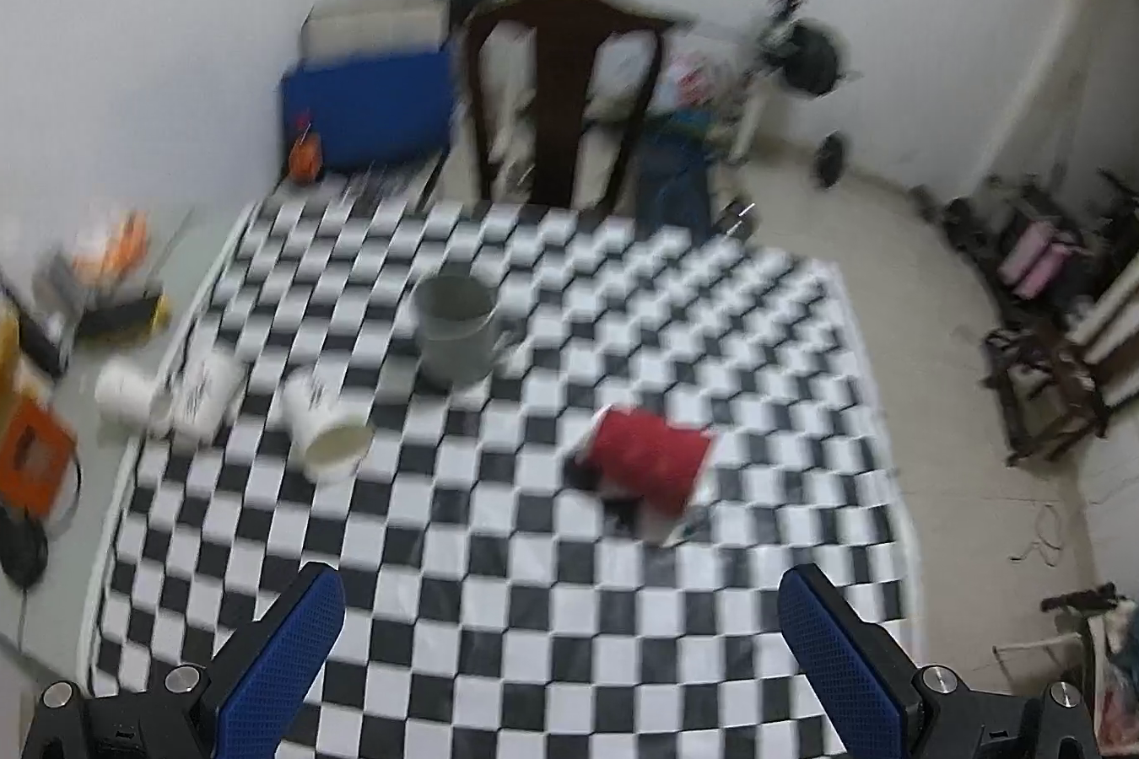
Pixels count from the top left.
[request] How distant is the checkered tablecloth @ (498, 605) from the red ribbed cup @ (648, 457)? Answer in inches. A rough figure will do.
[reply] 7 inches.
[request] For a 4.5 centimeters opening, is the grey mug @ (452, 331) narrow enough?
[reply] Nope.
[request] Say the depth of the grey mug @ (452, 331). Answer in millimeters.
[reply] 452 millimeters.
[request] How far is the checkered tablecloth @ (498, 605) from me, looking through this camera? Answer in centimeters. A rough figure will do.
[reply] 43 centimeters.
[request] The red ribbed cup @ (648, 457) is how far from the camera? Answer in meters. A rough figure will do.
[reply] 0.44 meters.
